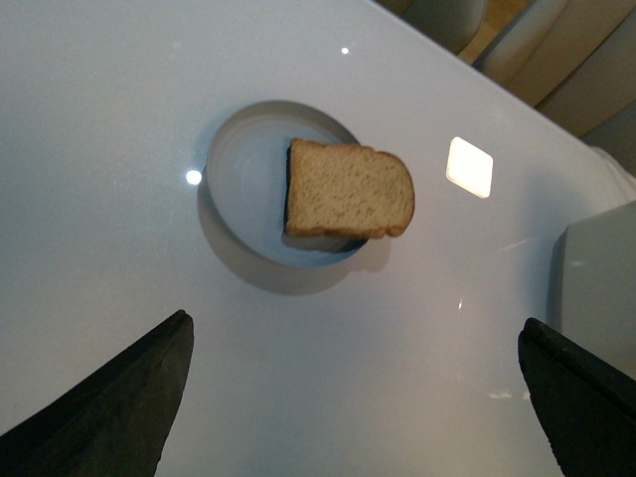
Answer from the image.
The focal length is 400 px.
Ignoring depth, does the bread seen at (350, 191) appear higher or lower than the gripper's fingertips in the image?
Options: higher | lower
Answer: higher
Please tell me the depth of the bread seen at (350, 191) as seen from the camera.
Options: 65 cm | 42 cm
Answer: 42 cm
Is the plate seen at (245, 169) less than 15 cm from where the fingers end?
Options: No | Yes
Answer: No
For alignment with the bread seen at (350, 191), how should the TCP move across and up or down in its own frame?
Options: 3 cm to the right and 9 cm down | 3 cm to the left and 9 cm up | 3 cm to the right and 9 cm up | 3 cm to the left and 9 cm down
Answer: 3 cm to the right and 9 cm down
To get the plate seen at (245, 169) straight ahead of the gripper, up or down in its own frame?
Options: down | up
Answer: down
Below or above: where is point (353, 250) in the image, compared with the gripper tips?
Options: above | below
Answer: above
